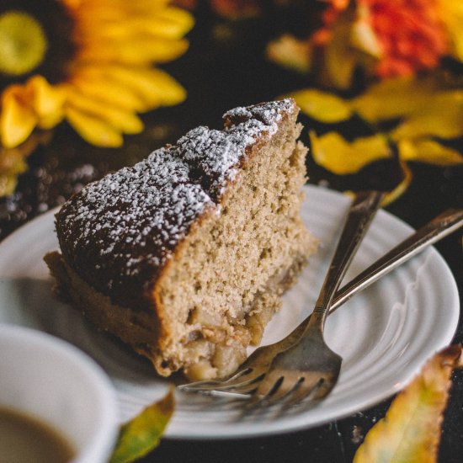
the sunflower petal seen at (133, 50) to the silver fork seen at (312, 346) straight line - 0.196 meters
the fork handle seen at (346, 250) to the yellow leaf seen at (394, 98) straight line - 0.120 meters
the point at (329, 171) to the slice of cake seen at (192, 241) straight line - 0.153 meters
the point at (318, 103) to the point at (183, 369) straight line - 0.203 meters
depth order the fork handle seen at (346, 250) vs the sunflower petal seen at (133, 50) - farther - the sunflower petal
the silver fork seen at (312, 346)-the yellow leaf seen at (394, 98) closer to camera - the silver fork
